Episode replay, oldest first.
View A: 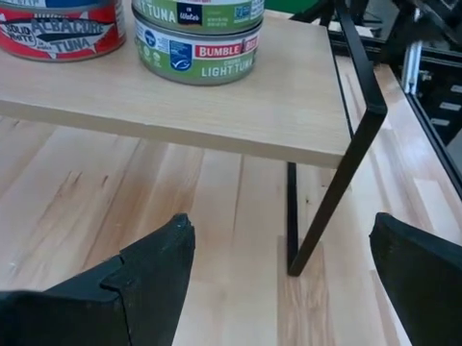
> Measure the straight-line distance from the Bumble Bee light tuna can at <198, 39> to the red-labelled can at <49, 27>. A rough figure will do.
That's roughly 10 centimetres.
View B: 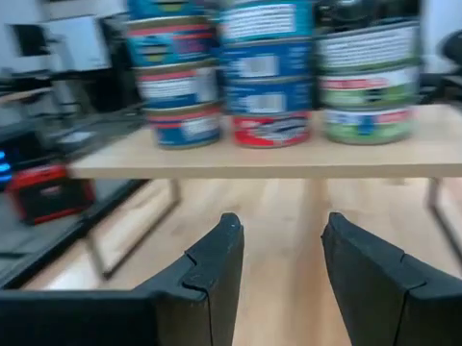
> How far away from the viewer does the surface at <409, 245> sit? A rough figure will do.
About 43 centimetres from the camera.
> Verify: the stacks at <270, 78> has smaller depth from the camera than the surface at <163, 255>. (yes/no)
yes
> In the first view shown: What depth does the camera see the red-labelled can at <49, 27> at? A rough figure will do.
About 21 centimetres from the camera.
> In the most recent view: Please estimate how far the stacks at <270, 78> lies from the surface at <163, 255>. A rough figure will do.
The distance is about 33 centimetres.
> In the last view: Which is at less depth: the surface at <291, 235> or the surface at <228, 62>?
That would be the surface at <228, 62>.
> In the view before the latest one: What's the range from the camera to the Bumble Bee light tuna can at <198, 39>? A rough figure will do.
The depth is 20 centimetres.
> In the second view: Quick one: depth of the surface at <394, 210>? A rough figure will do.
Close to 52 centimetres.
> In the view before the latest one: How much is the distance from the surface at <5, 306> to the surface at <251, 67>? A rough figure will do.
Looks like 23 centimetres.
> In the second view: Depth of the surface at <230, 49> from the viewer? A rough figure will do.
About 31 centimetres.
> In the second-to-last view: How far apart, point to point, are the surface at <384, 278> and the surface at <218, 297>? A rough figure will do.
Around 22 centimetres, point to point.
